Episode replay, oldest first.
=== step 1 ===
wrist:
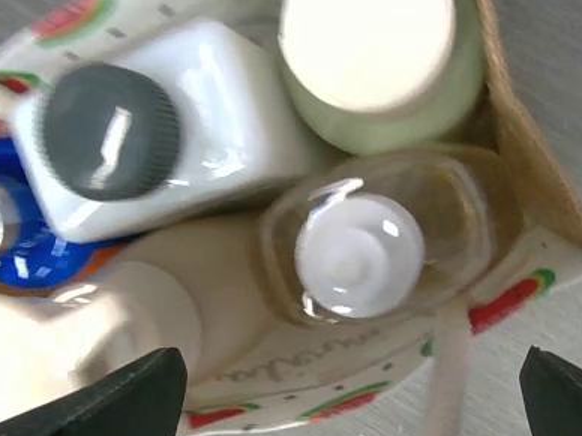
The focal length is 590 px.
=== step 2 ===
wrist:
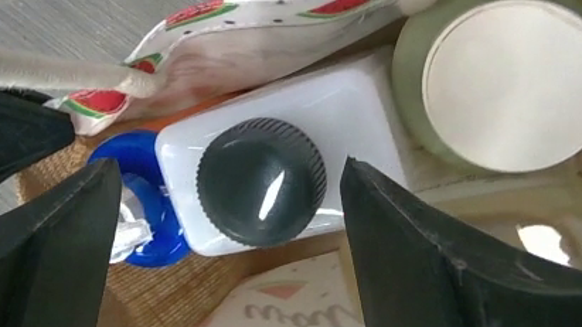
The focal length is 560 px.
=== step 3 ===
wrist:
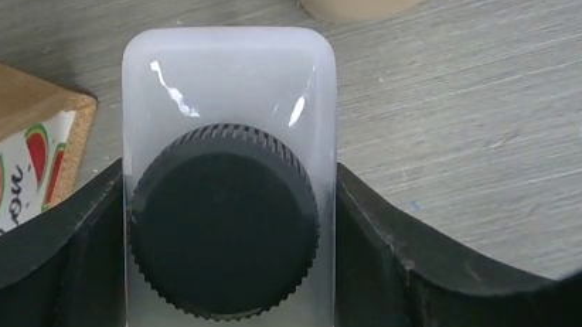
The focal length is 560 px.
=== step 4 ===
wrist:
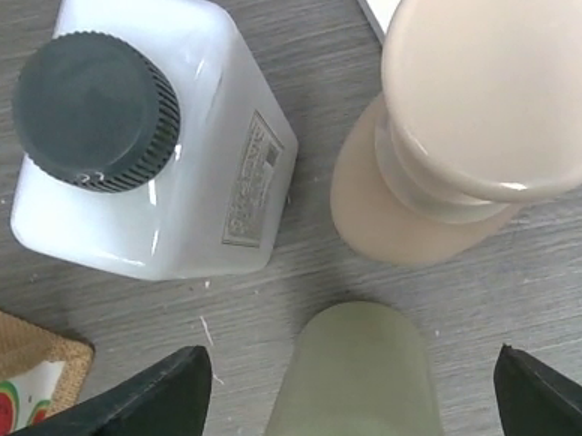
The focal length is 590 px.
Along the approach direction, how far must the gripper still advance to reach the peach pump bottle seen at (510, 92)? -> 10 millimetres.
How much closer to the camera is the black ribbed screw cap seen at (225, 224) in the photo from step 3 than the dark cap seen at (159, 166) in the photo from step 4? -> 43 millimetres.
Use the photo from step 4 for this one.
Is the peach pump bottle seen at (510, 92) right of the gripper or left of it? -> Right.
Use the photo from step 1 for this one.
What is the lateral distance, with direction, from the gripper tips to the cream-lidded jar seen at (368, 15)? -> Right 4 millimetres.
